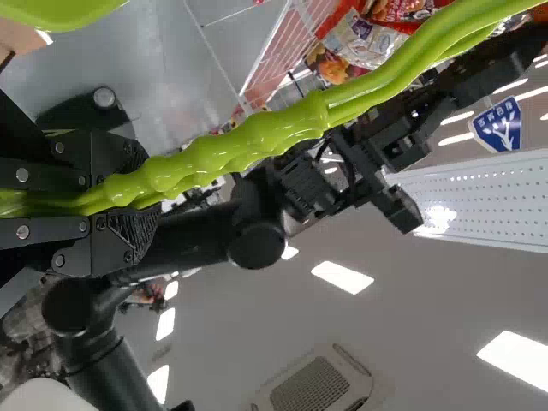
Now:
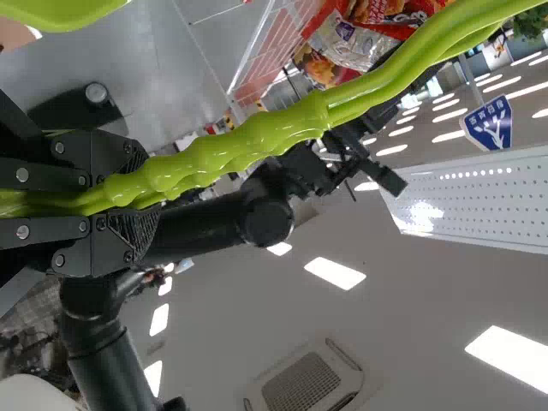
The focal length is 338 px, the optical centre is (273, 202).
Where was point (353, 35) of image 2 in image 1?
[370, 33]
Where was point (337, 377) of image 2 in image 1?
[346, 382]
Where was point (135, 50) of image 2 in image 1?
[143, 55]
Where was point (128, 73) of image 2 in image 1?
[135, 77]
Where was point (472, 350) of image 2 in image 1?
[484, 356]
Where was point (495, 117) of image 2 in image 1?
[504, 119]
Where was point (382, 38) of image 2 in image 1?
[400, 36]
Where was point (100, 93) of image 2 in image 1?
[108, 98]
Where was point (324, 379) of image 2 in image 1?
[332, 384]
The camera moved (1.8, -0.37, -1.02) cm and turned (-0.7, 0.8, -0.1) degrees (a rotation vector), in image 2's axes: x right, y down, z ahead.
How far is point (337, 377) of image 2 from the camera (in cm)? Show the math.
Match in image 1: (346, 382)
Lens distortion: small
Corrected for the turn = (346, 382) rotated by (0.7, -0.8, 0.1) degrees = (340, 376)
Disparity in x = 340 − 337 = 3 px, too small to triangulate
Estimated depth ≈ 231.3 cm
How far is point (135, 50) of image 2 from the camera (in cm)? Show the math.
Match in image 1: (143, 55)
Lens distortion: small
Corrected for the turn = (143, 55) rotated by (0.7, -0.8, 0.1) degrees = (137, 49)
Disparity in x = 137 − 135 = 2 px, too small to triangulate
Estimated depth ≈ 240.0 cm
